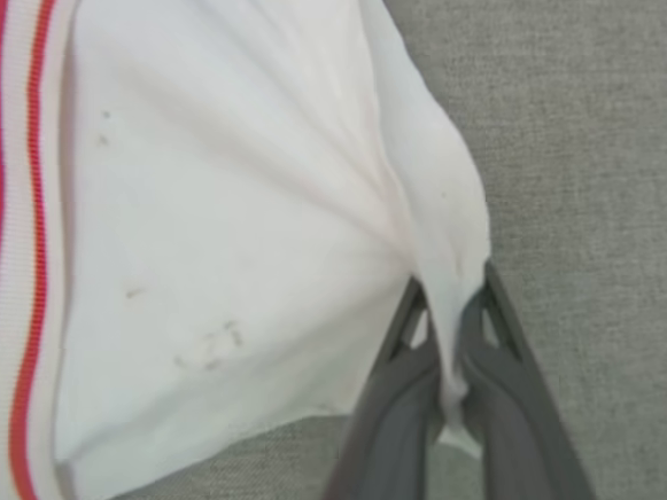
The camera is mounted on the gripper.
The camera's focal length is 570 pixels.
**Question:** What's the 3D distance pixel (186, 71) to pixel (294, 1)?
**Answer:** Approx. 0.030 meters.

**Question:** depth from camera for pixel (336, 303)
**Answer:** Approx. 0.127 meters.

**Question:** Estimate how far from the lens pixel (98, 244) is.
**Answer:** Approx. 0.140 meters.

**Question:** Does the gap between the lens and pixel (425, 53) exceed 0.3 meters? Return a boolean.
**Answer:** False

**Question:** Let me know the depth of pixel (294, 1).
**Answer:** Approx. 0.135 meters.

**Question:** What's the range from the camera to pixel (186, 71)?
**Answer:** Approx. 0.134 meters.

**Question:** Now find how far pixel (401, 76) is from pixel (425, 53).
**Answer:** Approx. 0.024 meters.

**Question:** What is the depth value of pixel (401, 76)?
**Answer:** Approx. 0.126 meters.

